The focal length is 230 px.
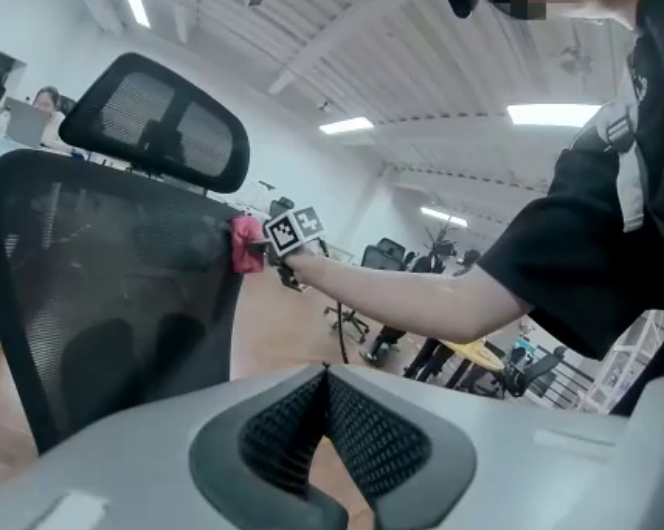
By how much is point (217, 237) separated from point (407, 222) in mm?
5080

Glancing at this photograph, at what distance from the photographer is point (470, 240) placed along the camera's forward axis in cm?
423.7

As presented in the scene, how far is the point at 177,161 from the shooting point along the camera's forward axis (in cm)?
33.1

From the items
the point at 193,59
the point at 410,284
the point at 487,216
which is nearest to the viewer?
the point at 410,284

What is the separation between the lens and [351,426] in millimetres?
86

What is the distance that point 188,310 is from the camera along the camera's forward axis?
39.1cm

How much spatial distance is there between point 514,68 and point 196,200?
7.683ft

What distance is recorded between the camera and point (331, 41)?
175.6 centimetres

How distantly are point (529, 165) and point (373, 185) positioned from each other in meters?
2.942

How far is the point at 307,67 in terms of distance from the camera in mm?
2319

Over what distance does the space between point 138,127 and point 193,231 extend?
196 mm

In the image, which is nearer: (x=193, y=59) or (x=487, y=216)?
(x=193, y=59)

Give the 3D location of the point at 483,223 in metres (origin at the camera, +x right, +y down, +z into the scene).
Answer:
(2.954, -0.779, 4.088)

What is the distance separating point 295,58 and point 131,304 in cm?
347.0

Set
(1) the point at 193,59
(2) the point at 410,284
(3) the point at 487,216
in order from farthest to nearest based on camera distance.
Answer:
(3) the point at 487,216 > (1) the point at 193,59 > (2) the point at 410,284

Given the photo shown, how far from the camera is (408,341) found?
3.146 meters

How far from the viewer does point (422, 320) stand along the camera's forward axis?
1.089 feet

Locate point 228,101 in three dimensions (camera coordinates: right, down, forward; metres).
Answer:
(-1.688, -2.681, 3.144)

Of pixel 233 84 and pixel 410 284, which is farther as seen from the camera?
pixel 233 84

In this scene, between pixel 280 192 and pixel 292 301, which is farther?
pixel 280 192

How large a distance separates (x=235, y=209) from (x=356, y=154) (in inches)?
174.40

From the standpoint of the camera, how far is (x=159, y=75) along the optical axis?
22.6 cm

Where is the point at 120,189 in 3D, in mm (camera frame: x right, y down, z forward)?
(-315, -109, 265)
